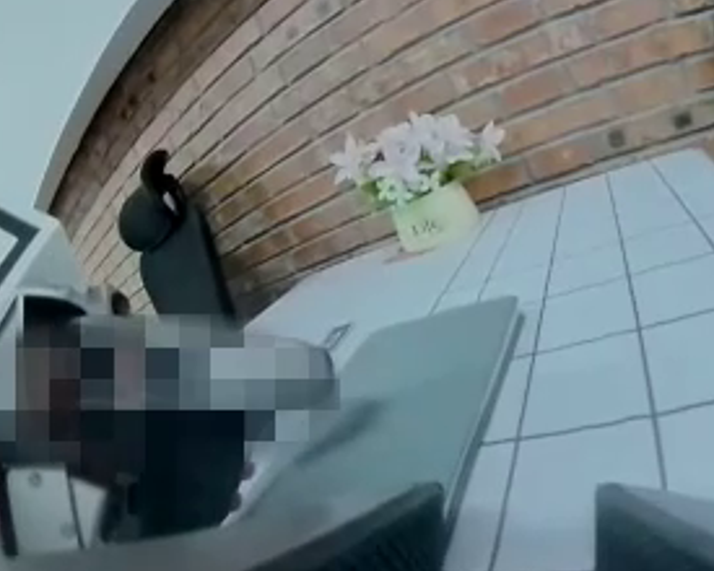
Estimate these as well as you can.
Which lies at the greater depth: the point at (471, 120) or the point at (325, 255)? Reply in plain English.
The point at (325, 255), I'd say.
the depth at the notebook seen at (411, 388), in centimetres? Round it. Reply in plain English.
The depth is 26 centimeters.
Tell me the distance from the viewpoint to the point at (333, 27). Give it in centimetres. Round it. Reply in plain English.
It's roughly 67 centimeters from the lens.
Along the viewing direction, how far away is the point at (603, 471), in centimetres? Round it. Reply in plain English.
Approximately 12 centimeters.
Depth order question: does the point at (458, 336) come after the point at (390, 37) going away from the camera?
no
Find out if the point at (221, 198) is farther than 60 centimeters from the camera
yes
The point at (603, 471) to the notebook seen at (411, 388), how far, in centimetres? Round it. Reply in plain English.
They're about 15 centimeters apart.
